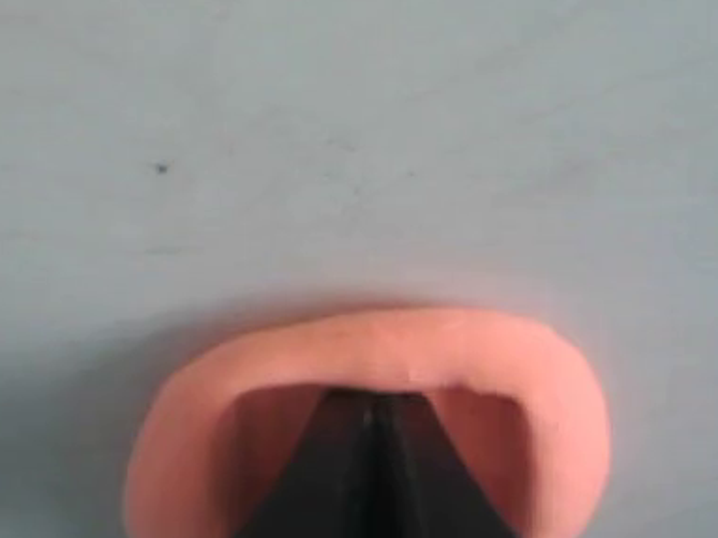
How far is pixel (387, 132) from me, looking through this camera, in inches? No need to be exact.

4

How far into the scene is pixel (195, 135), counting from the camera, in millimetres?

116

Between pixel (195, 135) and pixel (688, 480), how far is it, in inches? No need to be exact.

3

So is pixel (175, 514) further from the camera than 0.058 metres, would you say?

yes

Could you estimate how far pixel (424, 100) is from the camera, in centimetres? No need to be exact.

11

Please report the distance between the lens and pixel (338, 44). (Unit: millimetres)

110

